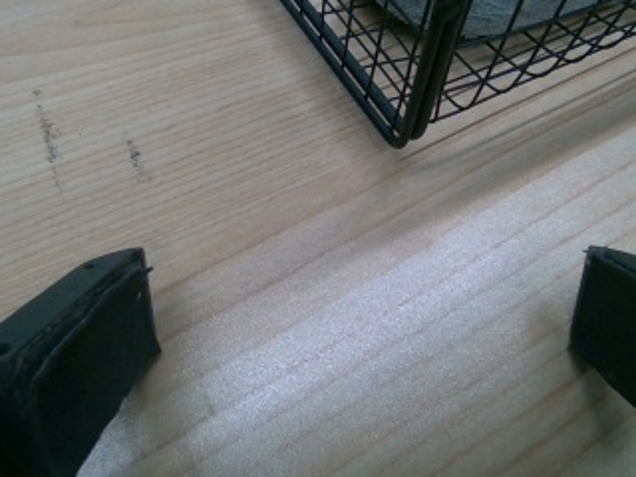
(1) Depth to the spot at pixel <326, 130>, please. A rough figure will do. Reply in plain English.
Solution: By my estimate, the spot at pixel <326, 130> is 5 inches from the camera.
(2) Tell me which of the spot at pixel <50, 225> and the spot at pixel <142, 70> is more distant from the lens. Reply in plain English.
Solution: Between the spot at pixel <50, 225> and the spot at pixel <142, 70>, the object deeper in the scene is the spot at pixel <142, 70>.
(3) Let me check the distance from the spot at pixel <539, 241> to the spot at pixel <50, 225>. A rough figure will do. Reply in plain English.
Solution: A string stretched from the spot at pixel <539, 241> to the spot at pixel <50, 225> would measure 5 inches.
